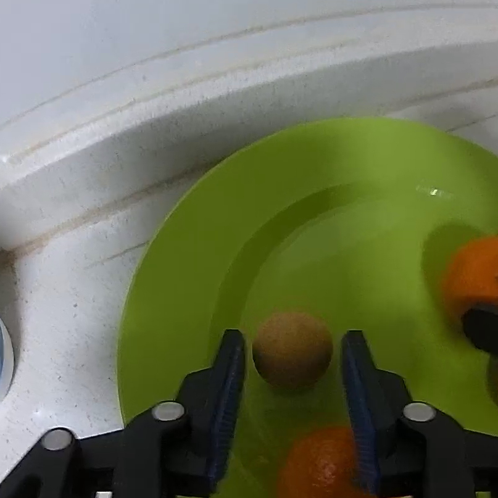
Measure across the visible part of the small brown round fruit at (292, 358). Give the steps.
Real size: about 2.6 cm
Edge pixels: (292, 311), (292, 391)
Apparent size = 391 - 311 = 80 px
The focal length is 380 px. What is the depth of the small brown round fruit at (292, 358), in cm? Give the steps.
Depth = focal length * real size / apparent size = 380 * 2.6 / 80 = 12.3 cm
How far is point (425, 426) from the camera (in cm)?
7.2
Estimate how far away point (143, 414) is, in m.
0.076
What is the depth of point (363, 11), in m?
0.165
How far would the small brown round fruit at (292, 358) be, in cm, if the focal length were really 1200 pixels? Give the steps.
Depth = focal length * real size / apparent size = 1200 * 2.6 / 80 = 39.0 cm
